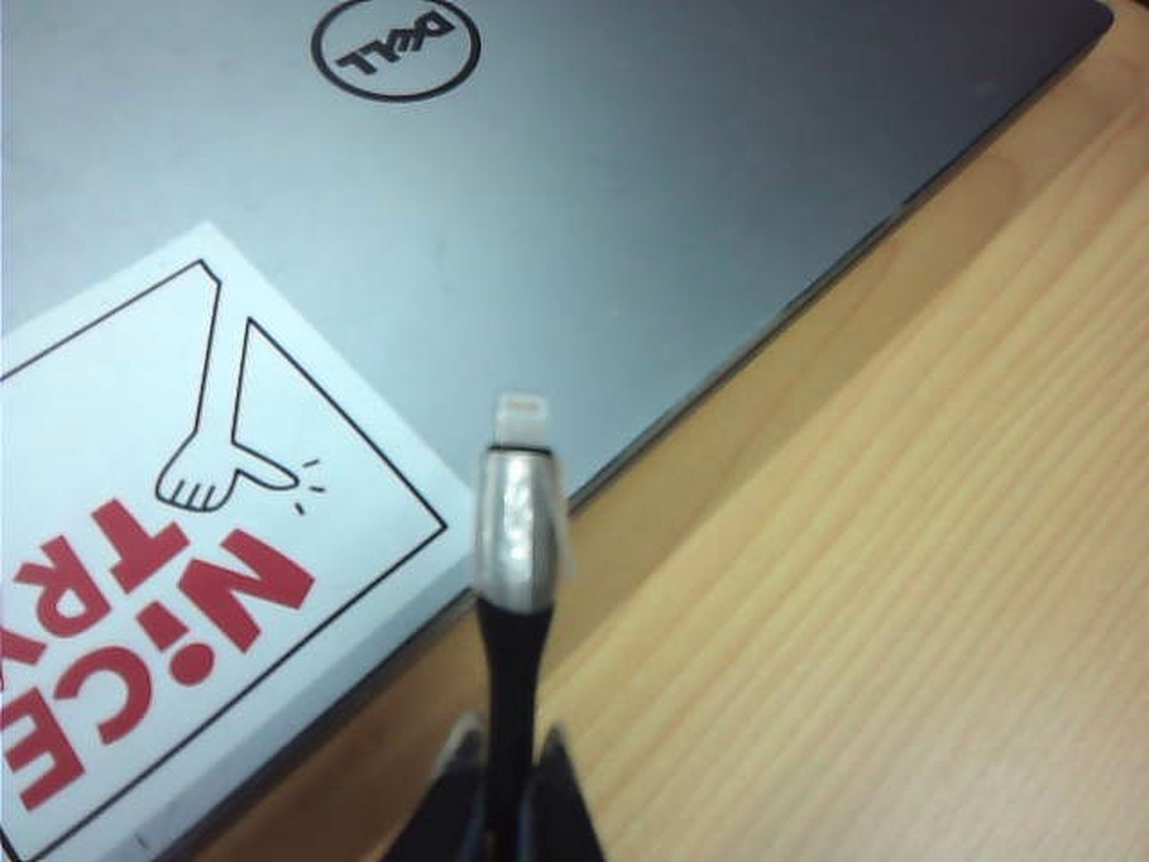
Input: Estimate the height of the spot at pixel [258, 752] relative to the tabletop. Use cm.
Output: About 2.0 cm.
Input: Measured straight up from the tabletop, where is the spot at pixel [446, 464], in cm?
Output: About 1.9 cm.
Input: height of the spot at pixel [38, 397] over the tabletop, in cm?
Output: About 2.0 cm.
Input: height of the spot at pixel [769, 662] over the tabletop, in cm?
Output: About 0.0 cm.
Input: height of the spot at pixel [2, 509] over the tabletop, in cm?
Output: About 2.0 cm.
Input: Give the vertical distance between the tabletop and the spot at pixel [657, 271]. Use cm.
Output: About 1.9 cm.
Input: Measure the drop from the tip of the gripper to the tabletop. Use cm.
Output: About 5.2 cm.
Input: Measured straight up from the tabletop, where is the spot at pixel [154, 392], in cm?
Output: About 2.0 cm.
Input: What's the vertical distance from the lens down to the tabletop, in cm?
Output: About 15.4 cm.
